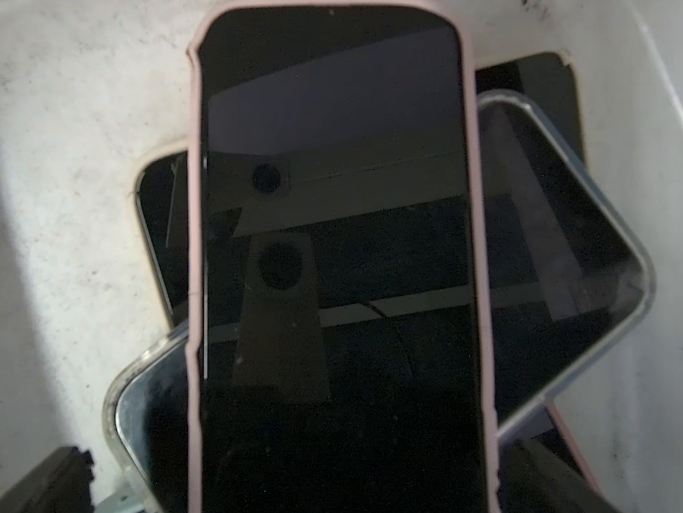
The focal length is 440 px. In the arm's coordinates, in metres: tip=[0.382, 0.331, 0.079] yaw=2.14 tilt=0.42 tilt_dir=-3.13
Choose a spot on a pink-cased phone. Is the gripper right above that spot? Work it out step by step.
Pink-cased phone: at (323, 0)
Spot straight below the gripper: (255, 354)
Offset right in the image ≈ 0.017 m
Offset up in the image ≈ 0.107 m
Image right, in the arm's axes = (cos(yaw), sin(yaw)) = (cos(2.14), sin(2.14)) = (-0.539, 0.842)
Image up, in the arm's axes = (-sin(yaw), cos(yaw)) = (-0.842, -0.539)
Move = offset right · image right + offset up · image up = 0.017 · (-0.539, 0.842) + 0.107 · (-0.842, -0.539) = (-0.099, -0.043) m
Goal = tip + move = (0.382, 0.331) + (-0.099, -0.043) = (0.283, 0.288) m
Length of the move = √((-0.099)² + (-0.043)²) = 0.108 m
Lined up (within 0.02 m)? 0.108 ≥ 0.02, so no
